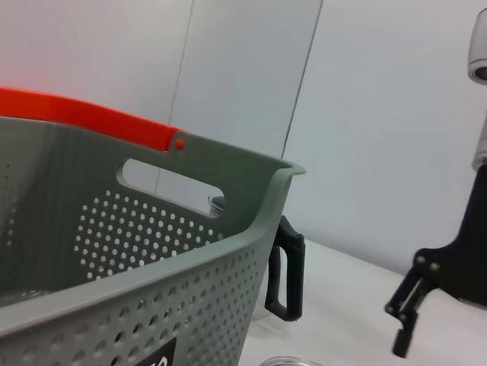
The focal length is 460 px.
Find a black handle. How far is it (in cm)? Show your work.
Location: (288, 239)
Endpoints: (282, 319), (288, 222)
Span in pixels = sqrt((288 - 282)^2 + (319 - 222)^2) = 97 px
True span: about 10.3 cm
Distance from the camera = focal length * true span / span in pixels = 460 * 10.3 / 97 = 48.8 cm
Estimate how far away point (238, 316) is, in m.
0.30
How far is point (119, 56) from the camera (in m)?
0.50
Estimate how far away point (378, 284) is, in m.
0.76
